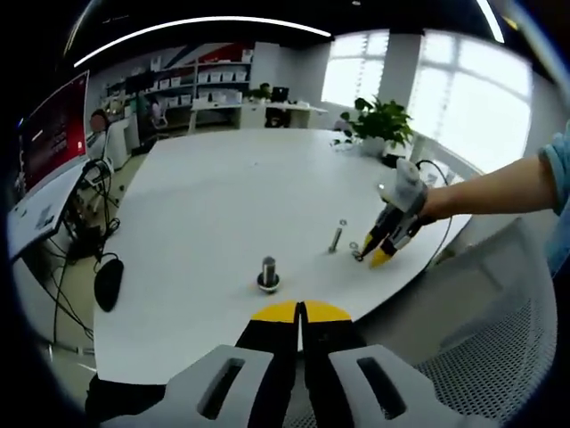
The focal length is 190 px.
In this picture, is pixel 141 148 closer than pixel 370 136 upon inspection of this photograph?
No

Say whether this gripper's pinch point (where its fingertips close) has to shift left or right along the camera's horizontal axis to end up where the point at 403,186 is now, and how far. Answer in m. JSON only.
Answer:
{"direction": "right", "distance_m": 0.167}

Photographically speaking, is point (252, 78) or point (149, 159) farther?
point (252, 78)

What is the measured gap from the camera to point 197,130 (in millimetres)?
3688

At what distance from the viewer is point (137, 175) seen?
0.532m

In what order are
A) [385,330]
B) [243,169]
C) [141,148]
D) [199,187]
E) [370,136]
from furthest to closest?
[141,148] → [370,136] → [243,169] → [199,187] → [385,330]

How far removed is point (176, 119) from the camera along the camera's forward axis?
12.680 ft

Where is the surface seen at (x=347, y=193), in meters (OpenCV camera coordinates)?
(0.168, -0.079, 0.590)

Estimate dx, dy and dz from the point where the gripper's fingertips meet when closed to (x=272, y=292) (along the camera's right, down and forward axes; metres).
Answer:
(-0.035, 0.072, 0.167)

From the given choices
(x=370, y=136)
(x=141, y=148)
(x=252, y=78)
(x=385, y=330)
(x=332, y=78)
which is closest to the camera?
(x=385, y=330)

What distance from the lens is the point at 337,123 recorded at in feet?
12.903

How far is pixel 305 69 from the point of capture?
4113 millimetres

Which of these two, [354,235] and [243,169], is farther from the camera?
[243,169]

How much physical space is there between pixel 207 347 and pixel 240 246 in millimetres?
204

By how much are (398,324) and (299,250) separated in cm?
24.3

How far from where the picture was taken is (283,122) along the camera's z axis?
382.1 cm

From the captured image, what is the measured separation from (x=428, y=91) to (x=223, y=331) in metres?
3.180

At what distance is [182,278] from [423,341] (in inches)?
17.62

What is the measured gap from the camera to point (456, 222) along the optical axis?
0.563 meters

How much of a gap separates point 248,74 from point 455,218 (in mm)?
5646

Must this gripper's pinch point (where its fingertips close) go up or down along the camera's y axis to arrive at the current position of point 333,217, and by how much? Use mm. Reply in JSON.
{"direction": "up", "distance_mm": 51}

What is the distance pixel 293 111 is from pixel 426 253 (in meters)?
3.942

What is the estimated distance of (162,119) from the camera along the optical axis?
3.056 m

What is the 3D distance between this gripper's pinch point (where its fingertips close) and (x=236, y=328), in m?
0.175

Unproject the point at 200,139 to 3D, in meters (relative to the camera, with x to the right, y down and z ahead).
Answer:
(-0.534, -0.437, 0.899)

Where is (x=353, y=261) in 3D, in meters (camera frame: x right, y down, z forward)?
(0.117, 0.090, 0.365)

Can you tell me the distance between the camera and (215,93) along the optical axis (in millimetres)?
4021
